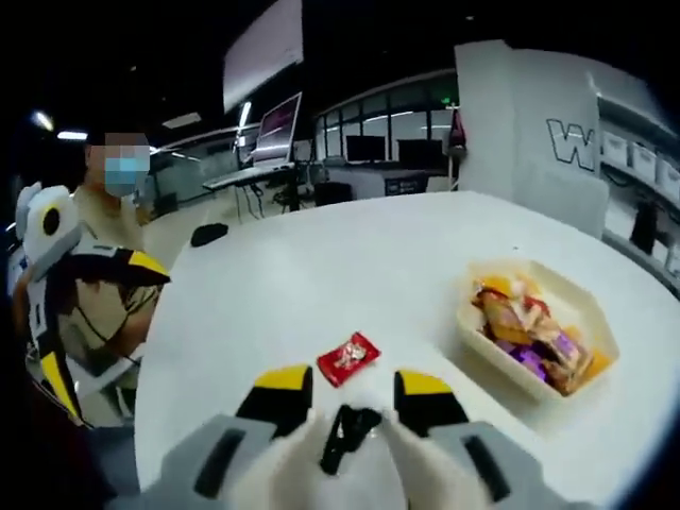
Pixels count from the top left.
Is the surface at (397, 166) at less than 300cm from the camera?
yes
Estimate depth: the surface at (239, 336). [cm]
around 19.2cm
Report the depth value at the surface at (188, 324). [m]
around 0.199m
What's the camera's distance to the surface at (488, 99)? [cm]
around 151.1cm
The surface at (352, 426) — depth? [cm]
around 11.7cm
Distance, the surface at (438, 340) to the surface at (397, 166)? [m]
around 2.487m
